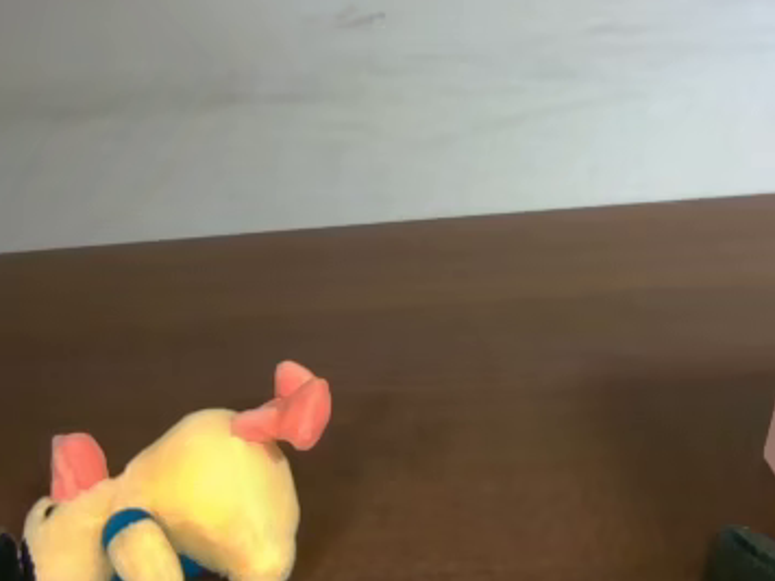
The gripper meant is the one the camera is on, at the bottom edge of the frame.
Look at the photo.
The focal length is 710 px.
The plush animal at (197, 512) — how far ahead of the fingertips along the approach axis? Approximately 14.9 cm.
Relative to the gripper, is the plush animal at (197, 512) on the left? yes
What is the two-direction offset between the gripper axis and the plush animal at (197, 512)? 6.9 cm left / 12.3 cm down.
